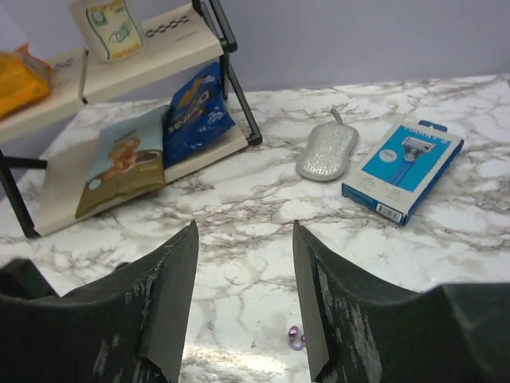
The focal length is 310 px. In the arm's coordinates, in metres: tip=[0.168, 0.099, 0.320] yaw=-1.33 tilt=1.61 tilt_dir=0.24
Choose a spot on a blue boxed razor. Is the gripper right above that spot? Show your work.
Blue boxed razor: pixel (402, 169)
Going straight down, the gripper lands at: (310, 378)
Gap right in the image ≈ 0.186 m
Gap up in the image ≈ 0.283 m
Image right, in the arm's axes = (cos(yaw), sin(yaw)) = (cos(-1.33), sin(-1.33)) = (0.238, -0.971)
Image up, in the arm's axes = (-sin(yaw), cos(yaw)) = (0.971, 0.238)
Move = gap right × image right + gap up × image up = 0.186 × (0.238, -0.971) + 0.283 × (0.971, 0.238) = (0.319, -0.113) m
New position = tip + move = (0.168, 0.099) + (0.319, -0.113) = (0.487, -0.014) m
Length of the move = √(0.319² + (-0.113)²) = 0.338 m
Lined up (within 0.02 m)? 0.338 ≥ 0.02, so no
